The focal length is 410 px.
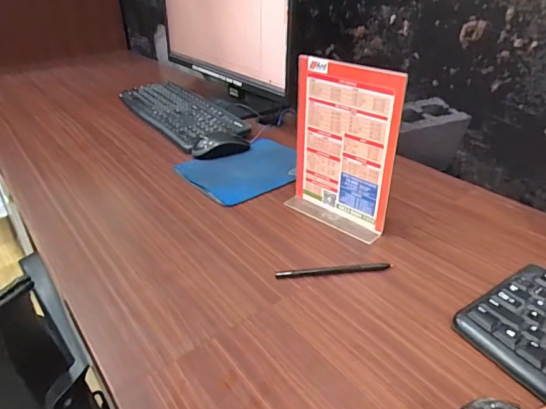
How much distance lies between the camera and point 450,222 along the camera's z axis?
58.8 centimetres

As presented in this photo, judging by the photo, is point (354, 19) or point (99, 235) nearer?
point (99, 235)

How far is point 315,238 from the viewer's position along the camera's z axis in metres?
0.552

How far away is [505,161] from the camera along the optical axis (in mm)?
662

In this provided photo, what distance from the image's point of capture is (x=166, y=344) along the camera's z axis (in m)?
0.398

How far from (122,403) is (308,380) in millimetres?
159

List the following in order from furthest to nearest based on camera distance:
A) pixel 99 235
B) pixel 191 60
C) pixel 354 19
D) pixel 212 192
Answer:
pixel 191 60 > pixel 354 19 > pixel 212 192 > pixel 99 235

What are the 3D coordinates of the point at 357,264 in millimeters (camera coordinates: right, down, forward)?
(103, 73, 504)

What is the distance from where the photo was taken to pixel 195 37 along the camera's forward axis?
1041 mm

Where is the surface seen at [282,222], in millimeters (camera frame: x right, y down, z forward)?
(14, 26, 587)

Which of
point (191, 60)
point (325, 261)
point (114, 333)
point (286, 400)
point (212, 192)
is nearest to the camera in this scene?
point (286, 400)

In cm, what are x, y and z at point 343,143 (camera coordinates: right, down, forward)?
(9.3, -8.1, 54.5)

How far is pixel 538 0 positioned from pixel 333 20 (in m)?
0.388

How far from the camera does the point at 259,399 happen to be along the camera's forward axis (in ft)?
1.147

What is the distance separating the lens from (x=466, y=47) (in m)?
0.651

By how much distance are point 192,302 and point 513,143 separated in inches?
21.13

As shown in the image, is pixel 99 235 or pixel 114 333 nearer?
pixel 114 333

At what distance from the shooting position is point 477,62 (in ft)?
2.111

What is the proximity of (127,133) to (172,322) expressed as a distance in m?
0.618

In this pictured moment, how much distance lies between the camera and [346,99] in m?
0.516

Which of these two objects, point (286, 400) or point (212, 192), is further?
point (212, 192)

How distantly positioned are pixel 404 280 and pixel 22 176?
25.49 inches

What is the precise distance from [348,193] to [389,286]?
0.153m
